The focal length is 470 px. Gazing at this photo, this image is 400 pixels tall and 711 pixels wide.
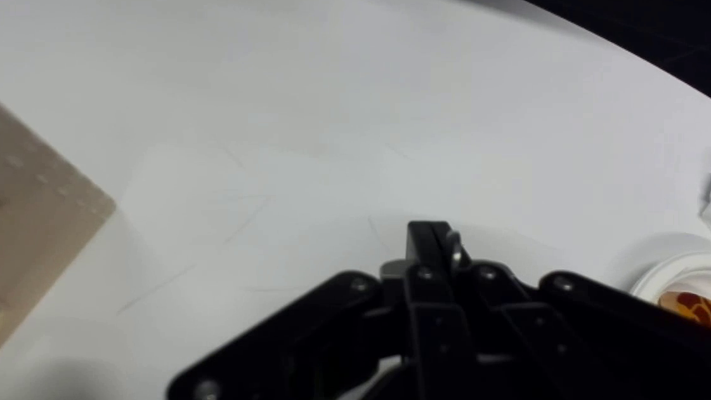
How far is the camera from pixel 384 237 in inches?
9.63

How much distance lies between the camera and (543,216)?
10.86 inches

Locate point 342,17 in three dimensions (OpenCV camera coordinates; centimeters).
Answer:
(-0.8, -10.3, 26.2)

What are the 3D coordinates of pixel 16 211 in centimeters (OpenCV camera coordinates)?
(-9.5, 0.3, 12.8)

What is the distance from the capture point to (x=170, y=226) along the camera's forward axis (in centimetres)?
21.5

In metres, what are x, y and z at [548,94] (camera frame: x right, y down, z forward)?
(0.121, -0.066, 0.294)

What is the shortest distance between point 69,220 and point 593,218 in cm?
27.5

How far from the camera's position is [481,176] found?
0.882 feet

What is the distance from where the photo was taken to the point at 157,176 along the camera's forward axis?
0.713 ft

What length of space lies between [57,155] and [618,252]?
0.29 m

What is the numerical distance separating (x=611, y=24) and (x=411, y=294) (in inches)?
61.38

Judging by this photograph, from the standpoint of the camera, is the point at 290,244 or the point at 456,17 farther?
the point at 456,17

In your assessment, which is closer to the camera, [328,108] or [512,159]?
[328,108]

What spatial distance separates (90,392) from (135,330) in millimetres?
29

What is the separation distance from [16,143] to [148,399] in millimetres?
135

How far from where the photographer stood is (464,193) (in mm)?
264

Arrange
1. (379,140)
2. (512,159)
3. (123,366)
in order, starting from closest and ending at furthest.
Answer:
(123,366), (379,140), (512,159)

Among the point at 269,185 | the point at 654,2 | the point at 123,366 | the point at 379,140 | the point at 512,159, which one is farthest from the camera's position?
the point at 654,2

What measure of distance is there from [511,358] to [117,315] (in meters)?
0.17

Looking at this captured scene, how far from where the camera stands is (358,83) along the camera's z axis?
25.8 centimetres

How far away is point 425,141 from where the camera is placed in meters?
0.26

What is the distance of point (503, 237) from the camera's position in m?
0.27
